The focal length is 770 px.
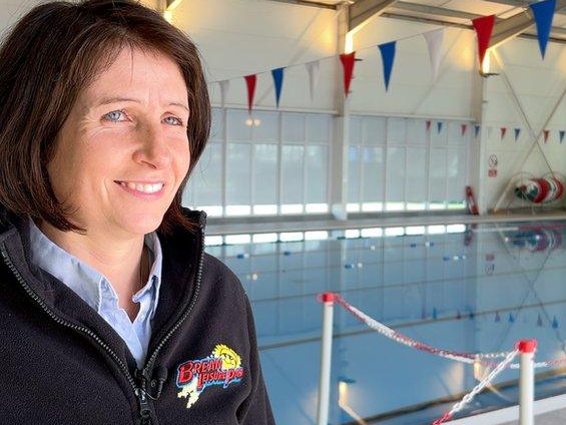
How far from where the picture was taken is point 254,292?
31.1 feet

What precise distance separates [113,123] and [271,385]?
4.78 metres

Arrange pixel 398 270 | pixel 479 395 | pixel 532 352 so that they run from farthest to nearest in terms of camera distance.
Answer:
pixel 398 270
pixel 479 395
pixel 532 352

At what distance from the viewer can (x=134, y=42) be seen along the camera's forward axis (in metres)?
1.14

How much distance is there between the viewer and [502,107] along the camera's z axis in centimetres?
2329

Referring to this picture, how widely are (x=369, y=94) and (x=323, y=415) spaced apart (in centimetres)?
1724

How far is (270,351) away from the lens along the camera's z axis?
666 centimetres

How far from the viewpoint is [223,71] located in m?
17.8

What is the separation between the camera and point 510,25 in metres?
20.9

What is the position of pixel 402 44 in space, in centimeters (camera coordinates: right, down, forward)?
(317, -449, 2086)

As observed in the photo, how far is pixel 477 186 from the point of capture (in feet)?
75.9

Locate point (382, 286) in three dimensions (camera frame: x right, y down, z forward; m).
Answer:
(1.30, 0.97, 10.26)

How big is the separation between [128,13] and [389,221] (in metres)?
19.6

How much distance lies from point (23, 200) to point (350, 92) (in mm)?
19261

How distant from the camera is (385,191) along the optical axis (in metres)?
21.8

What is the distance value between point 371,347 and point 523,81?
61.4 ft

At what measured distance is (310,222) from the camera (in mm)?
19586

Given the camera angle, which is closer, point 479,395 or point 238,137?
point 479,395

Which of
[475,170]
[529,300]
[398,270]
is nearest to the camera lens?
[529,300]

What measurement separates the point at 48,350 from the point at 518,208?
79.5ft

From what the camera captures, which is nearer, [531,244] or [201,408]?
[201,408]

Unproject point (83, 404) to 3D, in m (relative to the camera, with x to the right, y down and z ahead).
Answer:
(-0.27, 0.26, 1.03)

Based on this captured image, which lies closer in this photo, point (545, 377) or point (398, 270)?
point (545, 377)
